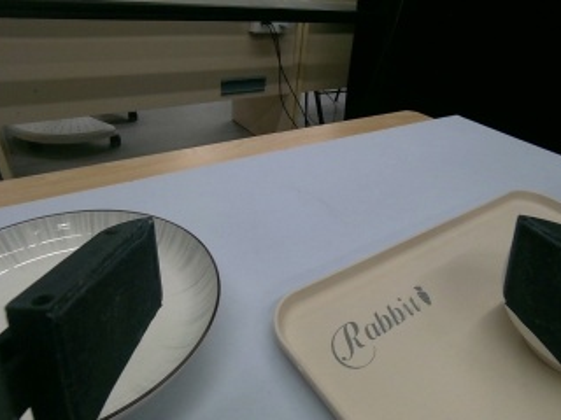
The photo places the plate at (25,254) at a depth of 0.27 m.
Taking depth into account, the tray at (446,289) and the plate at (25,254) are 0.32 m apart.
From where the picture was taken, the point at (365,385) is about 0.22 m away.
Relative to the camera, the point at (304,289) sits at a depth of 0.27 m.
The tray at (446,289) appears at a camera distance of 0.30 m.
